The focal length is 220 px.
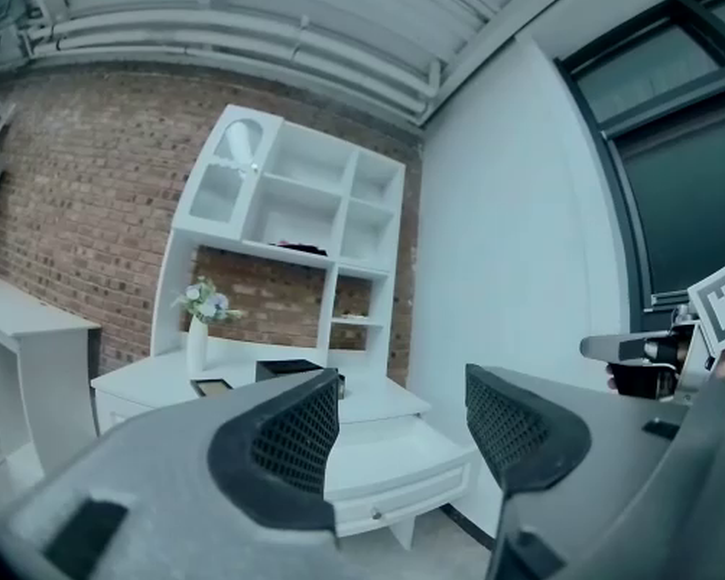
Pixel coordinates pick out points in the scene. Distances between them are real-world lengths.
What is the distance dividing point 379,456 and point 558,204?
1018 millimetres

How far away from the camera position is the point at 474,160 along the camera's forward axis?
0.998 metres

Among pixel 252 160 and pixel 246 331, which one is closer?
pixel 252 160

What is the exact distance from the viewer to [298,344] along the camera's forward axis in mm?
1180

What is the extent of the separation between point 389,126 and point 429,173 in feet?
1.821

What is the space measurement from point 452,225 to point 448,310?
0.488 metres

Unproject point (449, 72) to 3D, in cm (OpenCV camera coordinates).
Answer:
(59.4, -160.6, 106.2)

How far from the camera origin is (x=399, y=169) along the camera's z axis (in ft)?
3.699

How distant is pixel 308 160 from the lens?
3.805ft

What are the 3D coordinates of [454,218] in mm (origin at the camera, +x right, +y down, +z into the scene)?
(522, -407, 1133)

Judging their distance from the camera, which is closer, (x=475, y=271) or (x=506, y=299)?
(x=506, y=299)

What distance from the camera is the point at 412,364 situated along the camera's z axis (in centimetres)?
135.0

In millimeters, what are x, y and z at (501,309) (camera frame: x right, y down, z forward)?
(564, 94, 790)

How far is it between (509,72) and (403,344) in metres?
1.823

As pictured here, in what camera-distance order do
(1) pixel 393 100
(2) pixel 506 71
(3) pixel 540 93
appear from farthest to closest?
(1) pixel 393 100 → (2) pixel 506 71 → (3) pixel 540 93

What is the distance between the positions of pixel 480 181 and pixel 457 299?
64.9 centimetres

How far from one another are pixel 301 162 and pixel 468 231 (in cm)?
103.3

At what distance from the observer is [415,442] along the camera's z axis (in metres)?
0.600

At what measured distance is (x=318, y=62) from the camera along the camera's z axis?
0.968m

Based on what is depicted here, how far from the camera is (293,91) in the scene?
1.213 meters

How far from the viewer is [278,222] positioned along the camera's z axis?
3.655 feet

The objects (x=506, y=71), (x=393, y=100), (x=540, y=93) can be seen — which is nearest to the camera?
(x=540, y=93)

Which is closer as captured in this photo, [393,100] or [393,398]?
[393,398]
